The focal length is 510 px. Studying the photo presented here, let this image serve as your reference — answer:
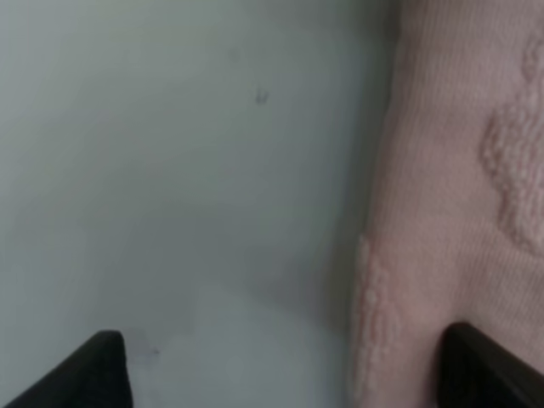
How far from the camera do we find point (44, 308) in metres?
0.13

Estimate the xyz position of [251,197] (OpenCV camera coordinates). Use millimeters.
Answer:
(-5, -2, 120)

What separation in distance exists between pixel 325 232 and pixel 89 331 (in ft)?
0.22

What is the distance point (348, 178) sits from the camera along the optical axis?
0.12 meters

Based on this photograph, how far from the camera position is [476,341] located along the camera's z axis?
0.10m

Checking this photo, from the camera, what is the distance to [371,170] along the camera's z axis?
0.12 meters

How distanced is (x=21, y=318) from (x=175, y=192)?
54 mm

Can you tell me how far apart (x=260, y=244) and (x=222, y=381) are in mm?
38

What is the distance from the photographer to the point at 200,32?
113 mm

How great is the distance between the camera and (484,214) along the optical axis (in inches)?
4.43

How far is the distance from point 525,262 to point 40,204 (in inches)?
4.47

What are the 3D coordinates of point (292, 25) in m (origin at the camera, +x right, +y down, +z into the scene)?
(0.005, -0.039, 0.111)

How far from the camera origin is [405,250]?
0.11m

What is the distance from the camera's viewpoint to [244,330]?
0.13m

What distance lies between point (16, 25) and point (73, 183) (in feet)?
0.12

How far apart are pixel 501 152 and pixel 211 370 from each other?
86mm

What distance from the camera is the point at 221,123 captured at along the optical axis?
0.384 feet

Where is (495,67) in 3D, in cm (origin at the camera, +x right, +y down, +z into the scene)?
(4.6, -2.9, 10.6)
